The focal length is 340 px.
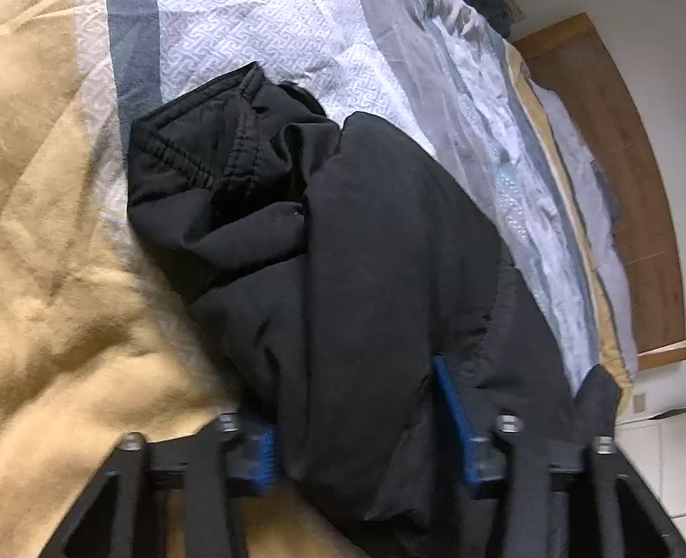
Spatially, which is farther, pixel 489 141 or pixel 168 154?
pixel 489 141

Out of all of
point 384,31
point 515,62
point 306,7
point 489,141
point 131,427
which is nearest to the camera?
point 131,427

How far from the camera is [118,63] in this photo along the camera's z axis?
0.081 meters

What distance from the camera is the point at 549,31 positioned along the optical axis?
1024mm

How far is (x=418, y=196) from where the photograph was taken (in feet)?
0.349

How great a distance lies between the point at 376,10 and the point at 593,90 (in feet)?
4.948

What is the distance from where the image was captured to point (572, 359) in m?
0.521

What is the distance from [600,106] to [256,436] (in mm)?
1741

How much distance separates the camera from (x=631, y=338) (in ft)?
3.779

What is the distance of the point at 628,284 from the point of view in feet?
3.717

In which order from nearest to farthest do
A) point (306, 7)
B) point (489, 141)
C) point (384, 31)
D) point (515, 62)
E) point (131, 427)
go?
1. point (131, 427)
2. point (306, 7)
3. point (384, 31)
4. point (489, 141)
5. point (515, 62)

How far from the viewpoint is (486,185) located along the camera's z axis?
0.313 metres

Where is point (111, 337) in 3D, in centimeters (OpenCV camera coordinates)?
(-6.7, 1.7, 7.8)

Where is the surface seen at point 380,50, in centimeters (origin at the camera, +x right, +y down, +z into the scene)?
(2.6, -17.8, 21.6)

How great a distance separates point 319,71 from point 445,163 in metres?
0.135

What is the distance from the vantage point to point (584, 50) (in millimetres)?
967

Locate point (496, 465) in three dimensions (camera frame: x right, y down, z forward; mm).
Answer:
(34, 43, 63)

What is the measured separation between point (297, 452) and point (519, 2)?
195.3cm

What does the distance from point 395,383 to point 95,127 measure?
4.83 inches

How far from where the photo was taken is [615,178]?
112.6 centimetres

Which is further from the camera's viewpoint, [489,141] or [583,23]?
[583,23]

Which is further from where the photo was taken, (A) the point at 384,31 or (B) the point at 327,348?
(A) the point at 384,31

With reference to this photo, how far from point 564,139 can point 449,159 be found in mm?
1171
